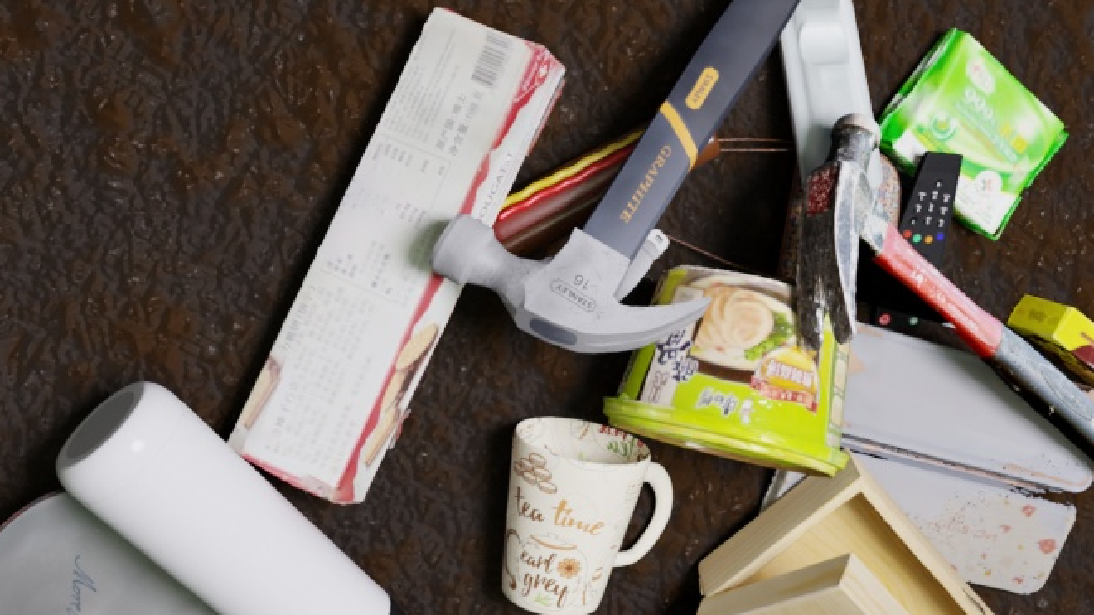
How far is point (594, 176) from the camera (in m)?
0.873
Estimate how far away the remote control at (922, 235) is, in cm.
97.3
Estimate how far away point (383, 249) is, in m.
0.828
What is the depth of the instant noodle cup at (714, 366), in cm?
89.2
